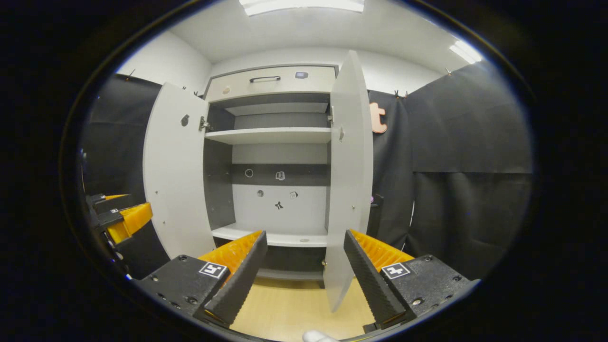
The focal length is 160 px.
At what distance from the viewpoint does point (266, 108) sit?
2.025ft

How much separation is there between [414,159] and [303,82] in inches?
40.38

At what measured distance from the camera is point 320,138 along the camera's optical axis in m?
0.578

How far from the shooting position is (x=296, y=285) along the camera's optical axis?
0.599 meters

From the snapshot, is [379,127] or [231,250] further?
[379,127]

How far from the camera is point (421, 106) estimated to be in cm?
81.1

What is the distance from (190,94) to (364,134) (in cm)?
52.1

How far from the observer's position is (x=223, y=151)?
0.659 meters

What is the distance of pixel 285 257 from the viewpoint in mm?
678

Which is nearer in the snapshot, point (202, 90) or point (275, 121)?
point (275, 121)

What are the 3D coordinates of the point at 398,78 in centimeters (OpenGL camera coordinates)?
(93.9, 110.7, -101.3)

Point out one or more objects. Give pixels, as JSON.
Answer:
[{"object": "white-and-dark-grey double-door shoe cabinet", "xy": [270, 135]}]

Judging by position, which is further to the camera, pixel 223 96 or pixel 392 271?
pixel 223 96

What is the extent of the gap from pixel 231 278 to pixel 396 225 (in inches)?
50.09

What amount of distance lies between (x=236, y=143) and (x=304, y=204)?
20.18 inches

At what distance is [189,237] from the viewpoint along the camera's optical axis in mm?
357

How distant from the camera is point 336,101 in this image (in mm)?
360

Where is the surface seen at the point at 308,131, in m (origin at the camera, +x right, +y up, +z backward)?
(0.010, 0.151, -0.448)
